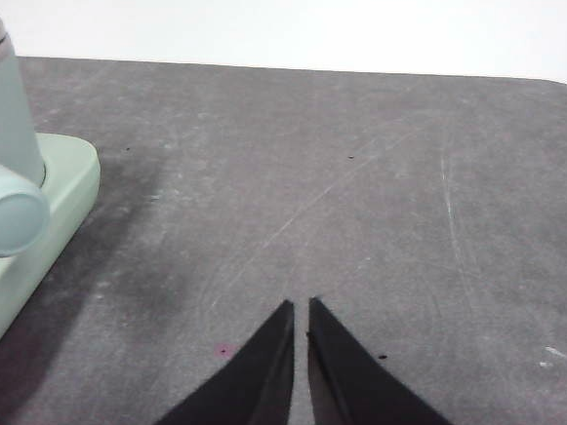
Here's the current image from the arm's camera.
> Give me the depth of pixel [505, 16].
62.3 cm
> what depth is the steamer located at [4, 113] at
23.9 cm
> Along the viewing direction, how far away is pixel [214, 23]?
65.2 cm
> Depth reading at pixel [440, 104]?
58.3 cm
